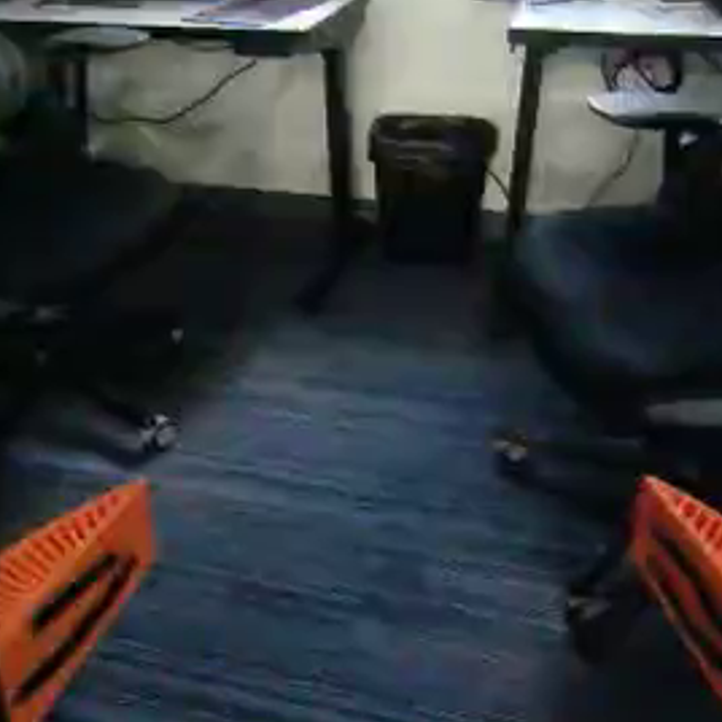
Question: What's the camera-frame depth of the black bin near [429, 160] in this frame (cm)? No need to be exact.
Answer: About 180 cm.

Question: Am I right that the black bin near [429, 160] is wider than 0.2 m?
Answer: yes

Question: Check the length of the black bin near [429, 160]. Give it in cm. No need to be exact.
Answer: I'd put the black bin near [429, 160] at 43 cm.

